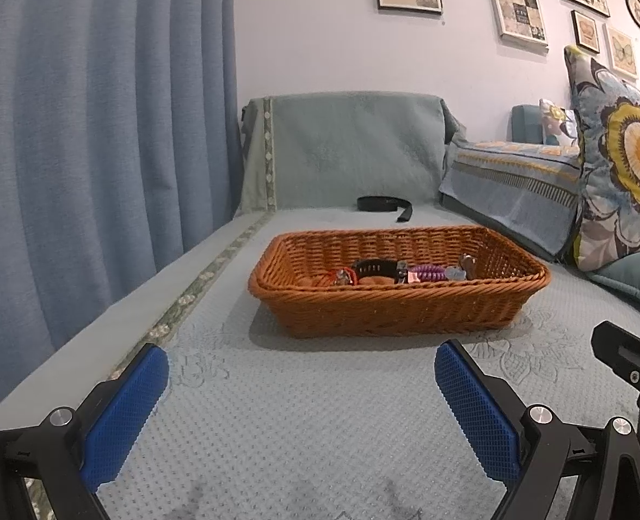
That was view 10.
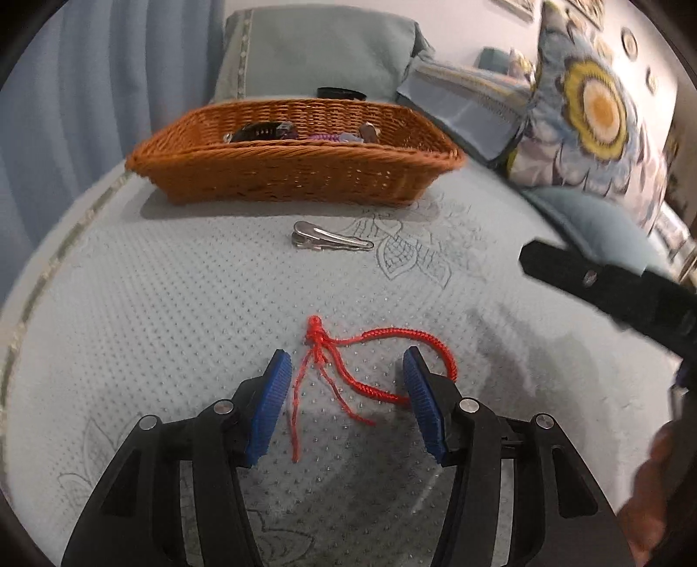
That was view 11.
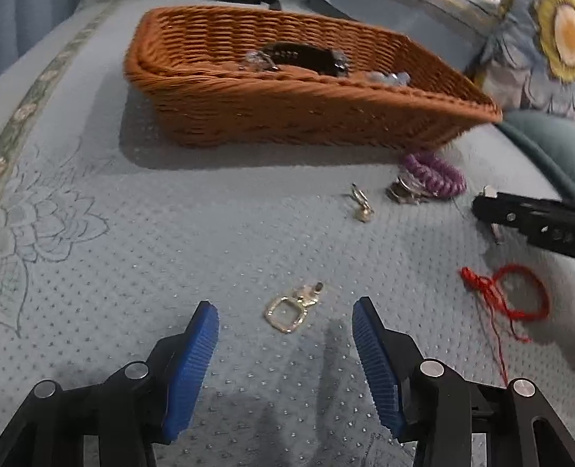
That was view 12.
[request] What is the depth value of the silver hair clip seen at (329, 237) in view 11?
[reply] Roughly 18.0 cm
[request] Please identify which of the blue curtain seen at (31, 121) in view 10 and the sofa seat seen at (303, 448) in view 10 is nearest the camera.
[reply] The sofa seat
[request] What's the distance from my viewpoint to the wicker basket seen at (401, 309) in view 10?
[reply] Roughly 28.4 cm
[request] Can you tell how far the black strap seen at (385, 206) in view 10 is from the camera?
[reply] Roughly 108.1 cm
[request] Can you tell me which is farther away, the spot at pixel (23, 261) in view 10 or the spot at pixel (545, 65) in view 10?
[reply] The spot at pixel (545, 65) in view 10
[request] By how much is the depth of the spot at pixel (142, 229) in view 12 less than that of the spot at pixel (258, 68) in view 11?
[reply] 59.6 cm
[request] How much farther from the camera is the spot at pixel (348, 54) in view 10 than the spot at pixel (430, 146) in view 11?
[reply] 101.4 cm
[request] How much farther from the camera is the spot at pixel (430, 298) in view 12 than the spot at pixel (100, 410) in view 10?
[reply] 9.1 cm
